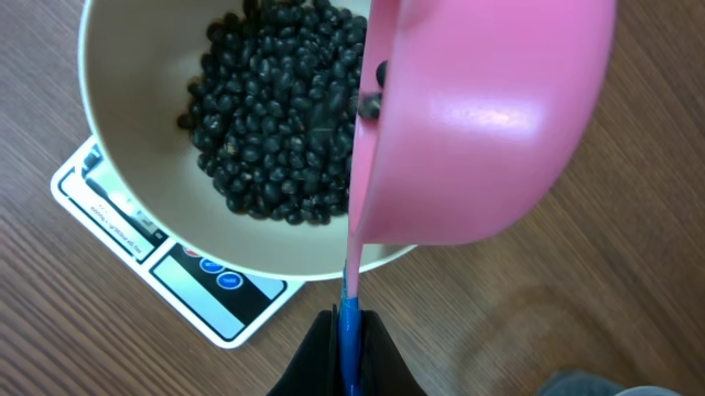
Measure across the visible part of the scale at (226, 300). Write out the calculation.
Physical span ≈ 15.4 cm
Opposite edges: (56, 173), (268, 319)
Span in pixels = √((268 - 56)² + (319 - 173)²) = 257 px
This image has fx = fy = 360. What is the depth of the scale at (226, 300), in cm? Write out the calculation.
Distance = focal length × physical span / span in pixels = 360 × 15.4 / 257 = 21.6 cm
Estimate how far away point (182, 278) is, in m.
0.219
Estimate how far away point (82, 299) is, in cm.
22.9
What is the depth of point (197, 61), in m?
0.190
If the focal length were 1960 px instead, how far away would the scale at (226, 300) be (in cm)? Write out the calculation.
Distance = focal length × physical span / span in pixels = 1960 × 15.4 / 257 = 117.4 cm
